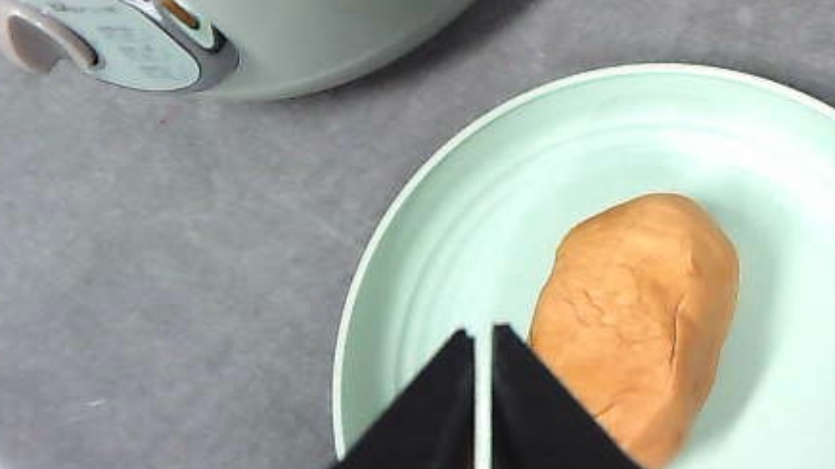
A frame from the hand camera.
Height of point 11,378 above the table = 0 cm
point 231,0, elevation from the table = 9 cm
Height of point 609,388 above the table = 6 cm
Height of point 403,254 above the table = 2 cm
